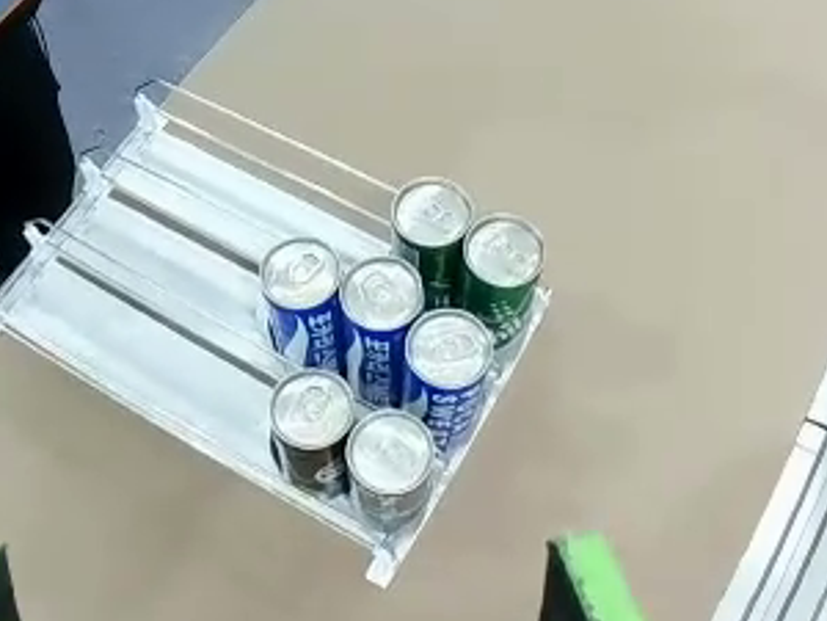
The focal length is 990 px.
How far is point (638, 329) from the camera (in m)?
0.724
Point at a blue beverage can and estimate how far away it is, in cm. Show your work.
Pixel: (299, 271)
Edges: (269, 306), (338, 304)
Size in pixels = sqrt((338 - 269)^2 + (306 - 304)^2) = 69 px
Actual size: about 4.2 cm
Distance from the camera = focal length * actual size / size in pixels = 990 * 4.2 / 69 = 60.3 cm
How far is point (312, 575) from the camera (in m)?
0.657
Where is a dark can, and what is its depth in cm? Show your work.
Pixel: (312, 401)
Edges: (271, 433), (351, 433)
Size in pixels = 351 - 271 = 80 px
Actual size: about 4.7 cm
Distance from the camera = focal length * actual size / size in pixels = 990 * 4.7 / 80 = 58.2 cm
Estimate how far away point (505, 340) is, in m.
0.675
